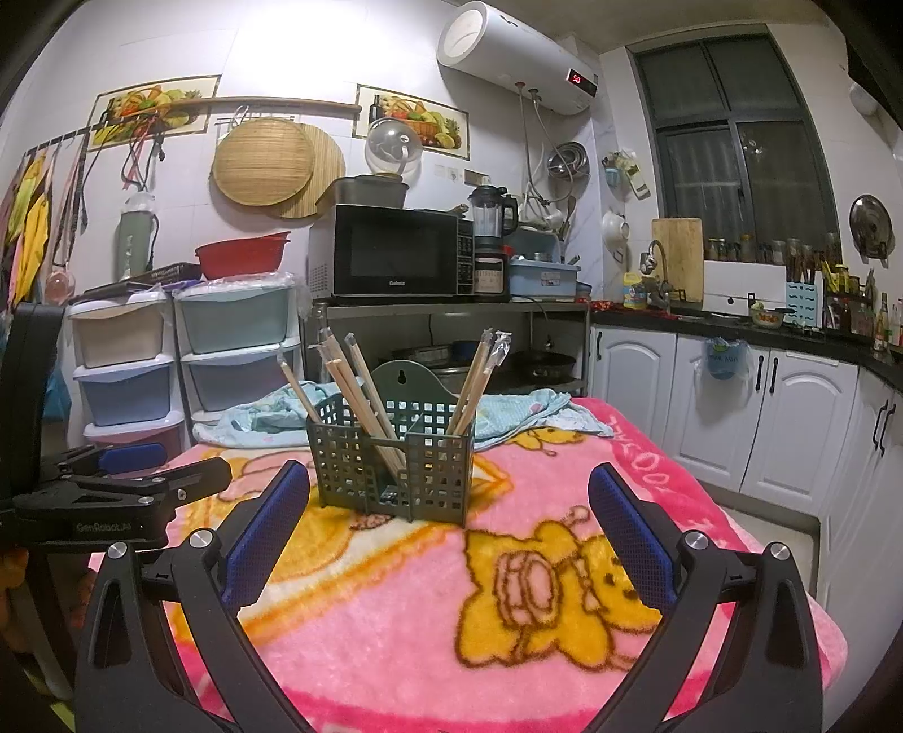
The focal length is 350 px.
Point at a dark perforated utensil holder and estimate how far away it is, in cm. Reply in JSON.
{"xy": [355, 479], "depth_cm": 35.4}
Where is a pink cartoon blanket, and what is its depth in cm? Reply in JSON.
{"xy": [512, 622], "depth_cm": 21.1}
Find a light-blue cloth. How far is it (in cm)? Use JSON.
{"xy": [274, 421], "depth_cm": 56.6}
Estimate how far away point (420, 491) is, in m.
0.343
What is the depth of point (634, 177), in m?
1.630
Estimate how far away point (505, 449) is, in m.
0.523
